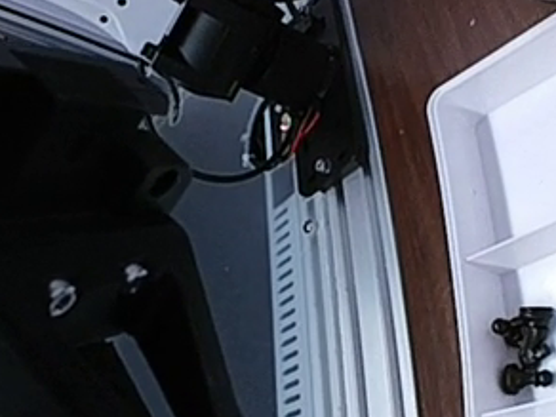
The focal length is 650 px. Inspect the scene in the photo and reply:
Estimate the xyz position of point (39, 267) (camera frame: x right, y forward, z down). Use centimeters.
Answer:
(-3.8, 9.9, 0.9)

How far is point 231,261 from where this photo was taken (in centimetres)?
57.0

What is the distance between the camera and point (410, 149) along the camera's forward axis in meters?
0.430

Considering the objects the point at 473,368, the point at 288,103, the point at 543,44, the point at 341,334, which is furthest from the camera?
the point at 288,103

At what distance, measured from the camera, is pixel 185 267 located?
0.133 m

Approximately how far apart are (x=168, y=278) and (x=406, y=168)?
1.050ft

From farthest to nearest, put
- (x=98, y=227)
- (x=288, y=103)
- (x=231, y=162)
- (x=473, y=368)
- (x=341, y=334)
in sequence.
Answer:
(x=231, y=162) > (x=288, y=103) > (x=341, y=334) > (x=473, y=368) > (x=98, y=227)

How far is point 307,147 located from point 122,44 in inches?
6.48

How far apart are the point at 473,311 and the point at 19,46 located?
0.260 m

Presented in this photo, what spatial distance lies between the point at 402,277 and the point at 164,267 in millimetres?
291

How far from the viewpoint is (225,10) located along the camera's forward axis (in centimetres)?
42.8

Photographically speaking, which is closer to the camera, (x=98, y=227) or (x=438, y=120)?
(x=98, y=227)

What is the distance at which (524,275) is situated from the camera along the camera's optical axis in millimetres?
322

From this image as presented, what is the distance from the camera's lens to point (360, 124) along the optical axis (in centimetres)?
47.6

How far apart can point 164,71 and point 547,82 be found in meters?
0.252

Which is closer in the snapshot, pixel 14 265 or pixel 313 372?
pixel 14 265

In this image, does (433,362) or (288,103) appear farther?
(288,103)

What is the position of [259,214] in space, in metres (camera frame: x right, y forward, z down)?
(-0.015, 0.552, 0.005)

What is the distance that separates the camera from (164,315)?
0.130 m

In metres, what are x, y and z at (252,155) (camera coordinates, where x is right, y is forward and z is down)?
(-0.023, 0.587, -0.048)

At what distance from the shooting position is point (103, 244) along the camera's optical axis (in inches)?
4.58

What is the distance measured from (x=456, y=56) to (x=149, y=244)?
0.345 metres

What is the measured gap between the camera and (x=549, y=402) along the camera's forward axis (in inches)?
10.60
